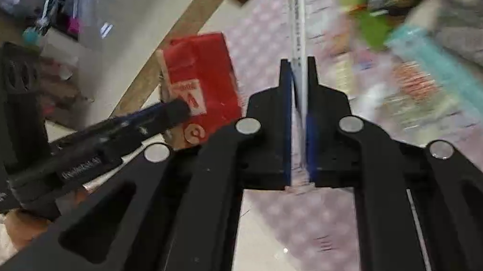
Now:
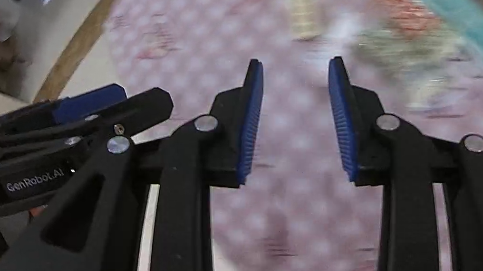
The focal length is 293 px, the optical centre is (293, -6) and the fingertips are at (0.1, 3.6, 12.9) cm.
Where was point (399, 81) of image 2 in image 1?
[410, 131]
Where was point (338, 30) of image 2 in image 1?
[368, 95]
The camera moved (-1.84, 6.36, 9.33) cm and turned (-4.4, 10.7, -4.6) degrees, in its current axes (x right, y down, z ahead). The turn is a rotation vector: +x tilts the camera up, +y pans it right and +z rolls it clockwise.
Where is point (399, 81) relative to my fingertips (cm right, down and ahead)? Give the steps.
In image 1: (410, 131)
Lens distortion: too large to triangulate
Estimated depth ≈ 19.6 cm
Right of the camera ≈ 7.7 cm
Down from the camera ≈ 6.3 cm
From the fingertips = (right, down, depth) - fingertips = (7.7, 6.3, 19.6) - (0.1, 3.6, 12.9) = (7.6, 2.7, 6.7) cm
If I closed now, would that point be between the fingertips? no
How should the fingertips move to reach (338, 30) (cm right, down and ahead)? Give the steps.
In image 1: (368, 95)
Lens distortion: too large to triangulate
Estimated depth ≈ 23.0 cm
Right of the camera = (x - centre x) * depth / focal length = (338 - 293) * 23.0 / 293 = 3.5 cm
Down from the camera = (y - centre y) * depth / focal length = (30 - (-6)) * 23.0 / 293 = 2.8 cm
From the fingertips = (right, down, depth) - fingertips = (3.5, 2.8, 23.0) - (0.1, 3.6, 12.9) = (3.4, -0.8, 10.1) cm
If I closed now, would that point be between the fingertips? no
